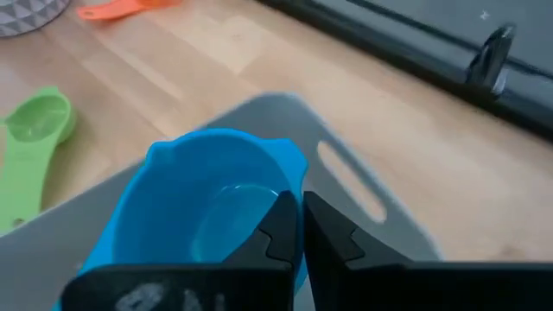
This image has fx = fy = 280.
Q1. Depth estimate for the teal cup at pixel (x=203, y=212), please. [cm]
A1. 13.9

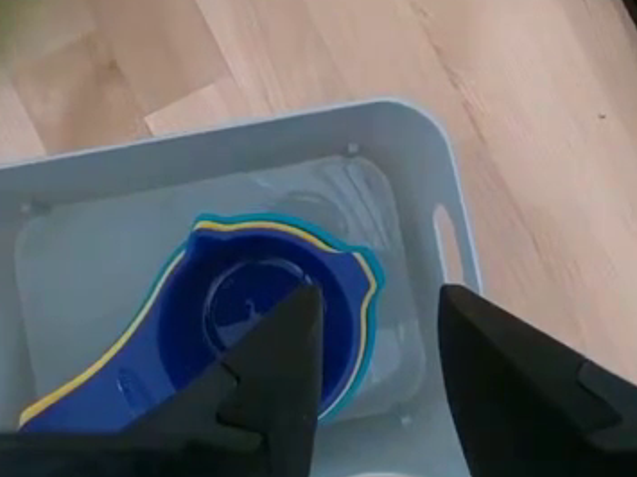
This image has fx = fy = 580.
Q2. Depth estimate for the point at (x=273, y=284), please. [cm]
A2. 23.9

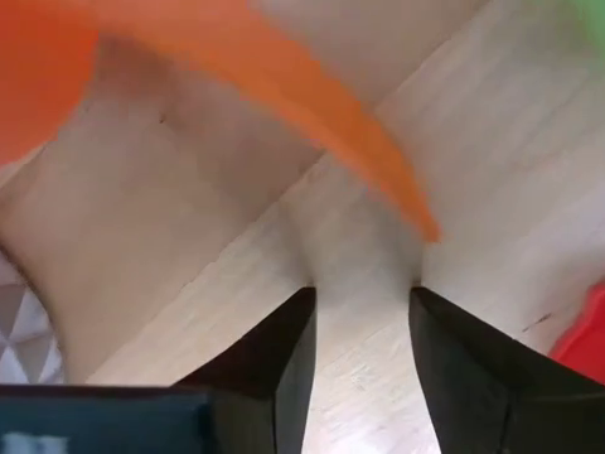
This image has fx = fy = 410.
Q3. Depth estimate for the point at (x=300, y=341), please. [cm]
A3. 7.7

